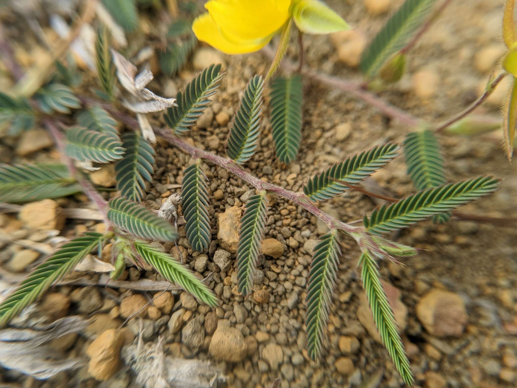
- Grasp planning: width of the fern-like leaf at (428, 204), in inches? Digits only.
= 0.2
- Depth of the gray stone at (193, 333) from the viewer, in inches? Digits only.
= 3.2
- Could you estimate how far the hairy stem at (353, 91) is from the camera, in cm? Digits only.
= 11.1
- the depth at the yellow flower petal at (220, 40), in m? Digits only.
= 0.082
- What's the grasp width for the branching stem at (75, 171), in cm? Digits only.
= 0.2
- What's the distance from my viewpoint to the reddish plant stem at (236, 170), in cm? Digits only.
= 9.0
